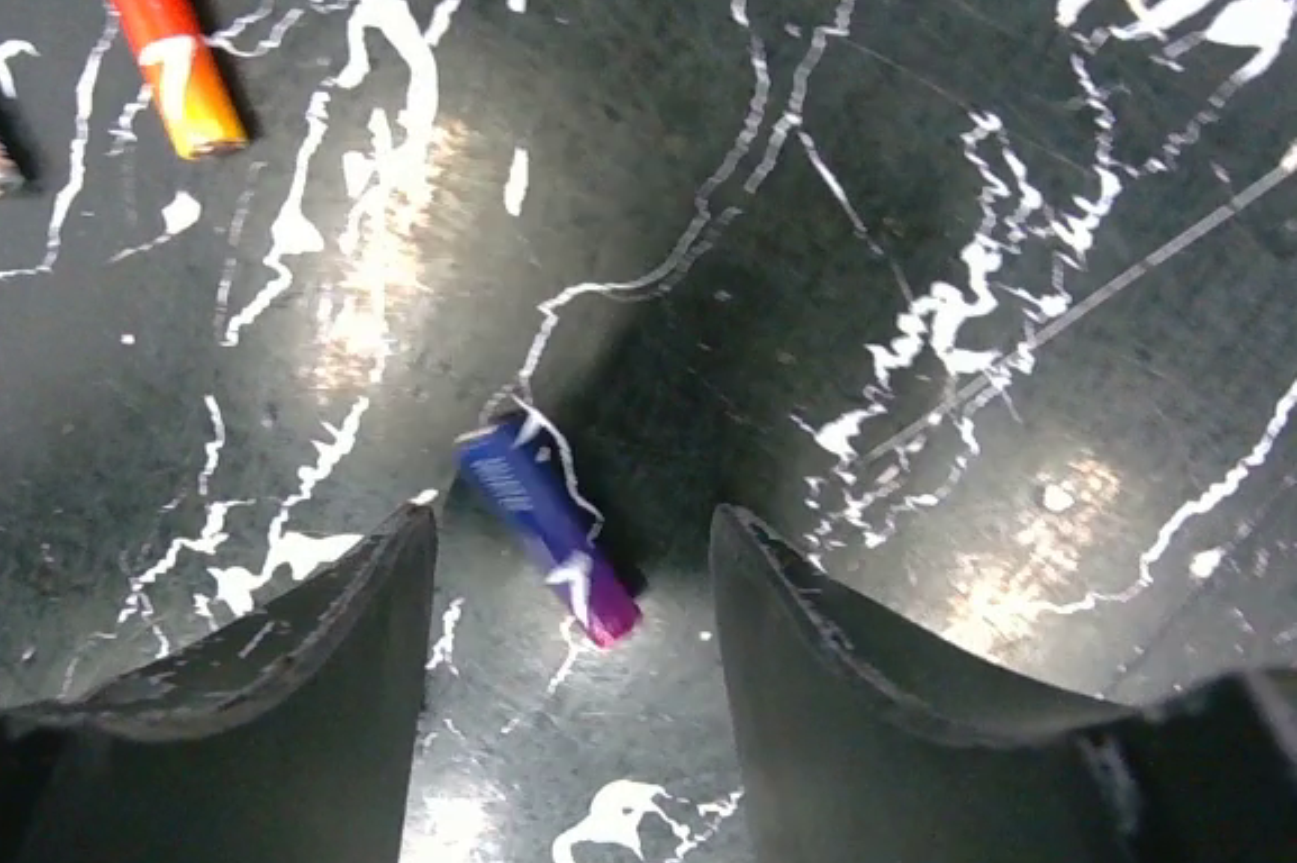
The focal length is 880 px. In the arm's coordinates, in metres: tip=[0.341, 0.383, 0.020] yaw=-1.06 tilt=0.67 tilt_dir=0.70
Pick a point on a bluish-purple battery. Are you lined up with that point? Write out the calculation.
Bluish-purple battery: at (500, 464)
Going straight down, the gripper lands at: (579, 523)
Gap right in the image ≈ -0.014 m
Gap up in the image ≈ 0.010 m
Image right, in the arm's axes = (cos(yaw), sin(yaw)) = (cos(-1.06), sin(-1.06)) = (0.489, -0.872)
Image up, in the arm's axes = (-sin(yaw), cos(yaw)) = (0.872, 0.489)
Move = gap right · image right + gap up · image up = -0.014 · (0.489, -0.872) + 0.010 · (0.872, 0.489) = (0.002, 0.017) m
Target = tip + move = (0.341, 0.383) + (0.002, 0.017) = (0.343, 0.400) m
Distance to move = √(0.002² + 0.017²) = 0.017 m
Lined up (within 0.02 m)? 0.017 < 0.02, so yes
